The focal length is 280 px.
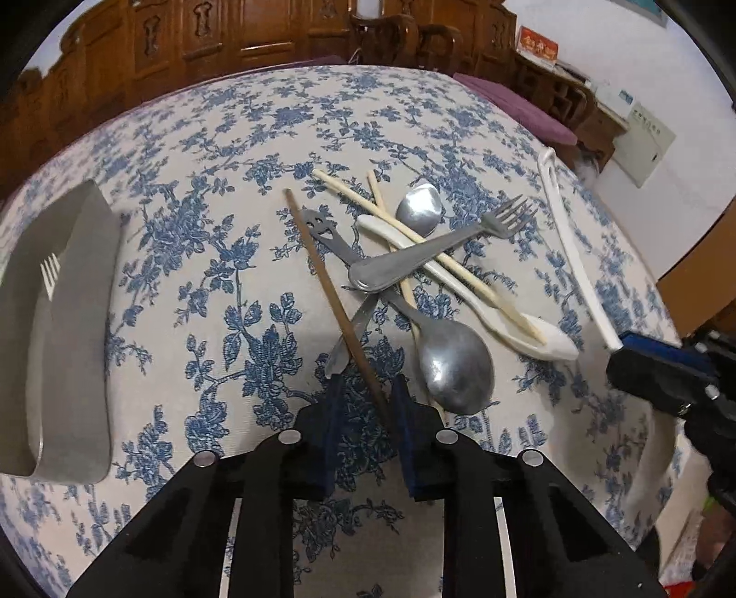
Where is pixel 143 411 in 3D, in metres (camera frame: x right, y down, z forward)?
(-0.119, 0.052, 0.108)

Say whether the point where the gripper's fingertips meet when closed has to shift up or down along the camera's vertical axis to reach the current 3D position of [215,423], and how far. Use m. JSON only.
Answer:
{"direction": "down", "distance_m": 0.018}

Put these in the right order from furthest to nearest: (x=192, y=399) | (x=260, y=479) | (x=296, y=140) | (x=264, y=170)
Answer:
(x=296, y=140) > (x=264, y=170) > (x=192, y=399) > (x=260, y=479)

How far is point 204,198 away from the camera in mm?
182

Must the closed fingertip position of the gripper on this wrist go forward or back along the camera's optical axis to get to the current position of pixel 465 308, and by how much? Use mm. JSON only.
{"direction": "forward", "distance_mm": 28}

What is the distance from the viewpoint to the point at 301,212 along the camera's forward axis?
179mm

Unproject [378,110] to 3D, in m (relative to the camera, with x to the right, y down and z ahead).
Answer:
(0.013, -0.247, 0.281)

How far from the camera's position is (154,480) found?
93 millimetres

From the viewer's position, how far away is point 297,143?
22.5 centimetres

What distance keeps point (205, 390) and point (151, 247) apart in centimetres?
11.9

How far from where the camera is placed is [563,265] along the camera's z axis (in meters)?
0.191

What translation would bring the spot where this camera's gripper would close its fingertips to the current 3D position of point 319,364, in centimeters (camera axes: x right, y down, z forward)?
(-2.3, -1.0, 0.4)

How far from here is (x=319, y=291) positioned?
153 millimetres

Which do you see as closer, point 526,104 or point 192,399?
point 192,399

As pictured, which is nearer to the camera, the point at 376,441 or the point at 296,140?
the point at 376,441

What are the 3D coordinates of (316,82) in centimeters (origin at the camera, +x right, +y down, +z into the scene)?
(-8.0, -36.0, 32.8)

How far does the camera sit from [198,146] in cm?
21.9

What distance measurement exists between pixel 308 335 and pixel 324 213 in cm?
8.9

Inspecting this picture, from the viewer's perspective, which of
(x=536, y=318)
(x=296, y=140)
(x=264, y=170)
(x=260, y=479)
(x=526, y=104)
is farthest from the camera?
(x=526, y=104)

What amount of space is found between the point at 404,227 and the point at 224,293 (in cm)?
11.3

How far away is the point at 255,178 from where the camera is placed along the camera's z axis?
195 millimetres

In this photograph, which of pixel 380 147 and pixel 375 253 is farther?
pixel 380 147

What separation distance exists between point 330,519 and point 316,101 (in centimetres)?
40.6

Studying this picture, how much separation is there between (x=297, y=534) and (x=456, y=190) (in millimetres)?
256

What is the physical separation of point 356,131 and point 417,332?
0.734 feet

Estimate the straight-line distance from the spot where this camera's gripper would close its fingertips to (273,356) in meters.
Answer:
0.048

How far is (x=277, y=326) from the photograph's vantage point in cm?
14.1
